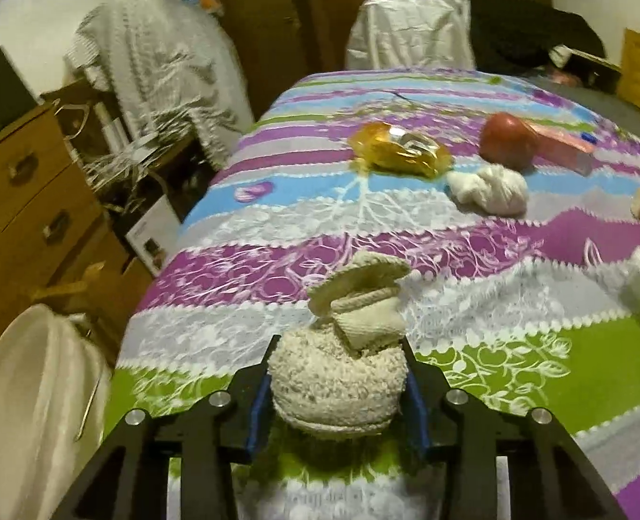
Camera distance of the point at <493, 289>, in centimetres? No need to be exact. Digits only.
15
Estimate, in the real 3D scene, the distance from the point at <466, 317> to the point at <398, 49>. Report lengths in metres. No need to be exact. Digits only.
1.59
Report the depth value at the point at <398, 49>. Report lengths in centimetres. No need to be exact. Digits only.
121
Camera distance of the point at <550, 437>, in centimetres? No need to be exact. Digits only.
5
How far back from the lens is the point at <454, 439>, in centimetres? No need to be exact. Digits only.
6
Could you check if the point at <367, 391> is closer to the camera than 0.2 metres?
Yes.
